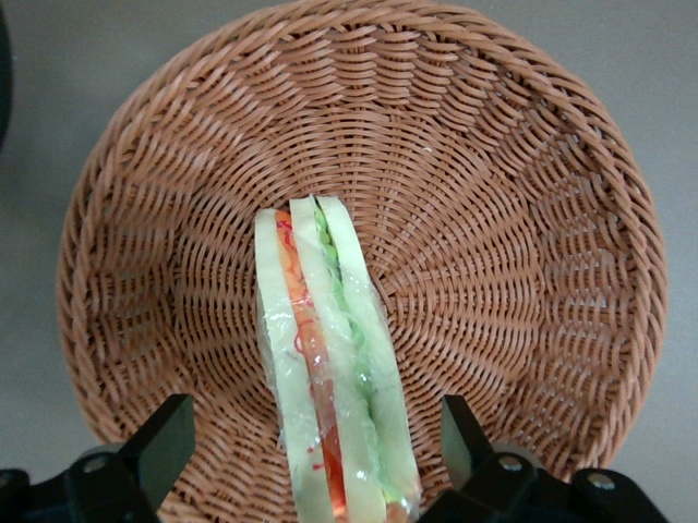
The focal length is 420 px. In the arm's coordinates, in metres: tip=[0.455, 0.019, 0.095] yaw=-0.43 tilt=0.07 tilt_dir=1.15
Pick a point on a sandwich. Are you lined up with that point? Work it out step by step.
Sandwich: pixel (327, 360)
Where the gripper would land: (320, 402)
Gap right in the image ≈ 0.003 m
Gap up in the image ≈ 0.015 m
Image right, in the arm's axes = (cos(yaw), sin(yaw)) = (cos(-0.43), sin(-0.43)) = (0.909, -0.417)
Image up, in the arm's axes = (-sin(yaw), cos(yaw)) = (0.417, 0.909)
Move = gap right × image right + gap up × image up = 0.003 × (0.909, -0.417) + 0.015 × (0.417, 0.909) = (0.009, 0.012) m
Goal = tip + move = (0.455, 0.019) + (0.009, 0.012) = (0.464, 0.031) m
Length of the move = √(0.009² + 0.012²) = 0.015 m
Lined up (within 0.02 m)? 0.015 < 0.02, so yes
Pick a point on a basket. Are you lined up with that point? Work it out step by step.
Basket: pixel (512, 217)
Where the gripper would land: (320, 402)
Gap right in the image ≈ 0.104 m
Gap up in the image ≈ 0.072 m
Image right, in the arm's axes = (cos(yaw), sin(yaw)) = (cos(-0.43), sin(-0.43)) = (0.909, -0.417)
Image up, in the arm's axes = (-sin(yaw), cos(yaw)) = (0.417, 0.909)
Move = gap right × image right + gap up × image up = 0.104 × (0.909, -0.417) + 0.072 × (0.417, 0.909) = (0.125, 0.022) m
Goal = tip + move = (0.455, 0.019) + (0.125, 0.022) = (0.580, 0.041) m
Length of the move = √(0.125² + 0.022²) = 0.127 m
Lined up (within 0.02 m)? 0.127 ≥ 0.02, so no
